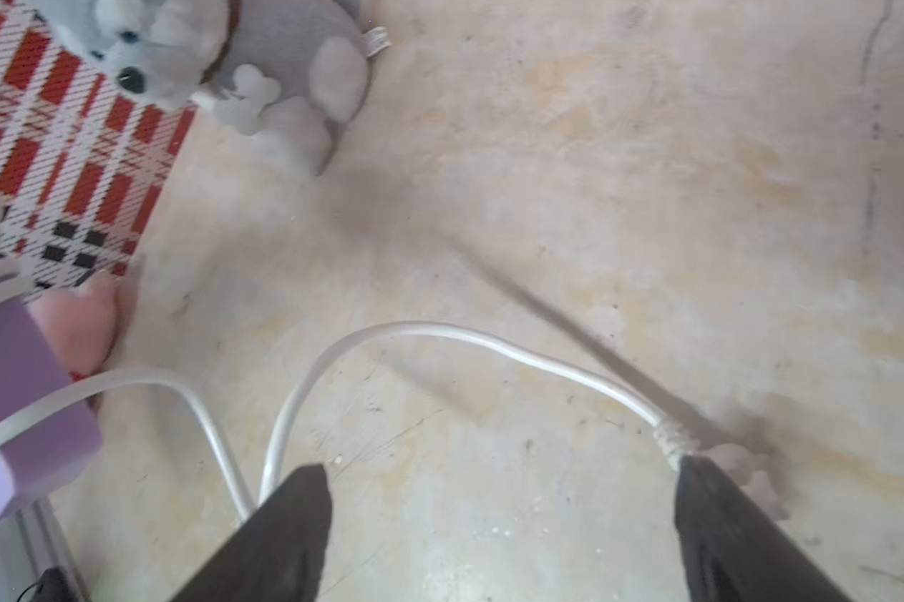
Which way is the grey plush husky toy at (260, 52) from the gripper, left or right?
left
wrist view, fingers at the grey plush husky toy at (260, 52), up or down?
up
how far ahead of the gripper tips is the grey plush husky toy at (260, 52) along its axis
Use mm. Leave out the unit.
344
